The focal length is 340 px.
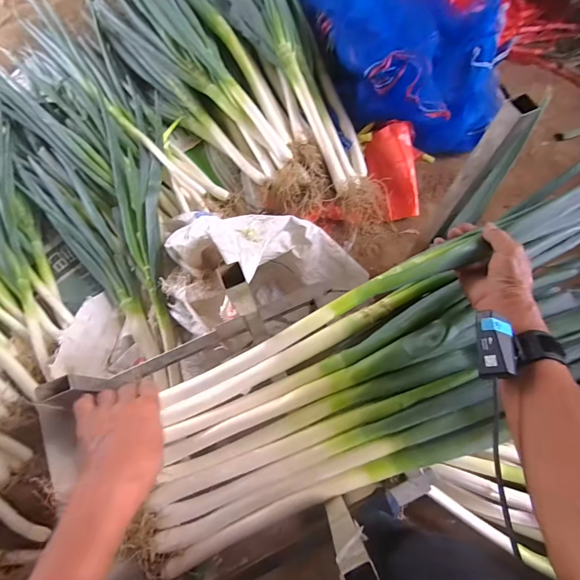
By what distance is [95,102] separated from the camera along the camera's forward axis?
851mm

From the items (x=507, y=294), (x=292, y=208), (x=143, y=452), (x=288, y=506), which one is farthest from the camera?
(x=292, y=208)

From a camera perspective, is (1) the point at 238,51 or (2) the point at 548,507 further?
(1) the point at 238,51

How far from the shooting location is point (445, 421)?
1.505 ft

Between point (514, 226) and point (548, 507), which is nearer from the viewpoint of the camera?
point (548, 507)

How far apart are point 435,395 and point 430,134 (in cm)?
71.9

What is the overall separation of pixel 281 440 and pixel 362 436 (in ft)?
0.38

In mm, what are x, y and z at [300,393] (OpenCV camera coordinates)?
(16, 155, 509)

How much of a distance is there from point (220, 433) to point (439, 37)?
0.96 meters

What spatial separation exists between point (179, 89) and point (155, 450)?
0.92 meters

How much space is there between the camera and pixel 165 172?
83.4 centimetres

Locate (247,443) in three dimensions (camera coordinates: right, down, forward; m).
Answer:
(-0.062, 0.225, 0.499)

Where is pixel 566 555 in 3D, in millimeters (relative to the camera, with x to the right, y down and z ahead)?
(209, 202, 258)

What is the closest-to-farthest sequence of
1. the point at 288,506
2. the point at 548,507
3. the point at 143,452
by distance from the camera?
the point at 548,507, the point at 143,452, the point at 288,506

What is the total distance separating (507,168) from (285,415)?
21.22 inches

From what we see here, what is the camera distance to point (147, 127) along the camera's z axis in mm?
877

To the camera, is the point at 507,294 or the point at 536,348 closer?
the point at 536,348

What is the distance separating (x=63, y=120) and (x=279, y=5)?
64.1 cm

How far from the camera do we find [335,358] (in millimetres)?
519

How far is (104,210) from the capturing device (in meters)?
0.82

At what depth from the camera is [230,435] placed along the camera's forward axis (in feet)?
1.64

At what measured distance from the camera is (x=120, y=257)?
2.527 feet

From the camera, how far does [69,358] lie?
2.236 feet
